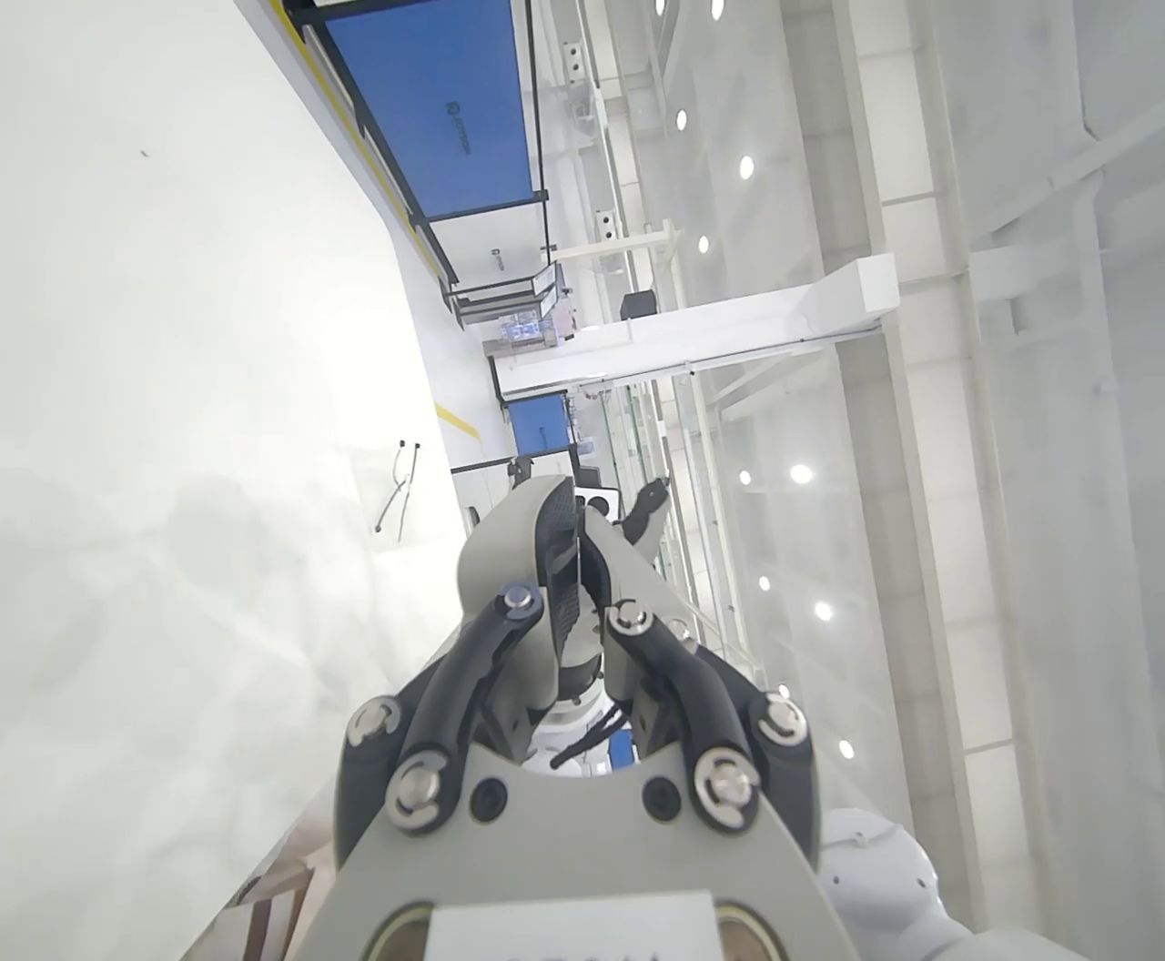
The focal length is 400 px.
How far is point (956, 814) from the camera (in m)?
3.05
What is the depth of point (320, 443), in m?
0.32
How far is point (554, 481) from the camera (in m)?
0.11
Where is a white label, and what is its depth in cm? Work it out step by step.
Location: (641, 925)
Opposite edges: (430, 926), (716, 926)
Size in the image = 716 − 430 = 286 px
Actual size ≈ 3.4 cm
Distance from the camera = focal length × actual size ÷ size in the image = 400 × 3.4 ÷ 286 = 4.8 cm
